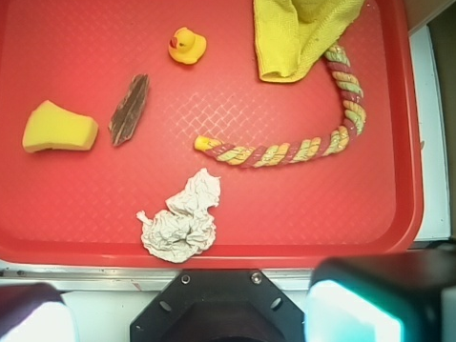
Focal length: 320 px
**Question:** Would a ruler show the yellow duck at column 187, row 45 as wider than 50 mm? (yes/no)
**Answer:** no

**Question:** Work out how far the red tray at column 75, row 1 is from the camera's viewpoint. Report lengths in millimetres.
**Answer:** 291

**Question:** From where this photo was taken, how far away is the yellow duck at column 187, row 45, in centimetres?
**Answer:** 27.1

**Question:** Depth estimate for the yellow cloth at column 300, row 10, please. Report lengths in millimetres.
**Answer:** 284

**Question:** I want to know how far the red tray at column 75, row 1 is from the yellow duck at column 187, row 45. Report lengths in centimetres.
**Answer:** 12.2

